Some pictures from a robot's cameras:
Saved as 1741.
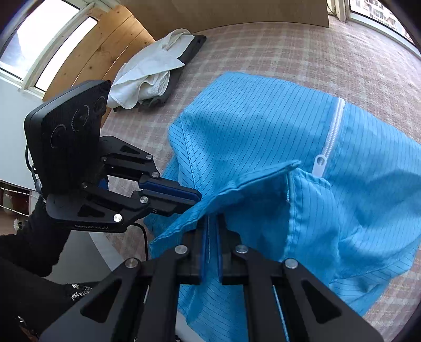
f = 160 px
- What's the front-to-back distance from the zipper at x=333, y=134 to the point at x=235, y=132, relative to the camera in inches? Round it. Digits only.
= 2
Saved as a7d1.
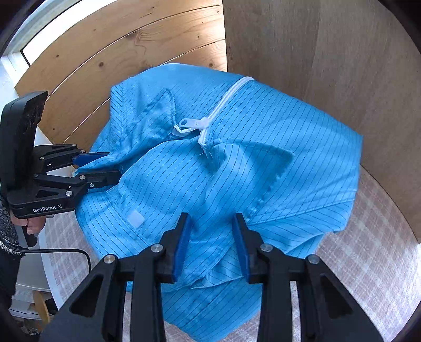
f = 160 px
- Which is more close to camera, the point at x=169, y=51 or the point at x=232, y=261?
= point at x=232, y=261
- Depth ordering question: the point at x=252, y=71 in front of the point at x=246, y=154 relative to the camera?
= no
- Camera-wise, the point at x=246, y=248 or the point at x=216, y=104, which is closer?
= point at x=246, y=248
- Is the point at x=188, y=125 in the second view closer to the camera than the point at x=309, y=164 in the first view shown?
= no
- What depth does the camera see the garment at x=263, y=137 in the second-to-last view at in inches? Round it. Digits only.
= 6
